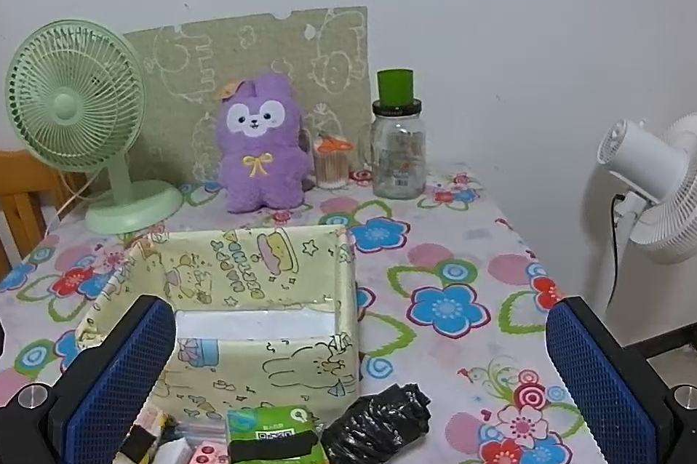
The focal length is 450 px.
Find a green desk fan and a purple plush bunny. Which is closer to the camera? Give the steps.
Green desk fan: at (73, 89), depth: about 47.8 cm
Purple plush bunny: at (263, 168), depth: about 63.1 cm
Depths: 47.8 < 63.1
Closer: green desk fan
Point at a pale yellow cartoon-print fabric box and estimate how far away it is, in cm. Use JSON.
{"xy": [300, 266], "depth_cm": 39.3}
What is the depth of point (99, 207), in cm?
63.7
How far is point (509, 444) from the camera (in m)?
0.26
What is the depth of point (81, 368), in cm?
7.2
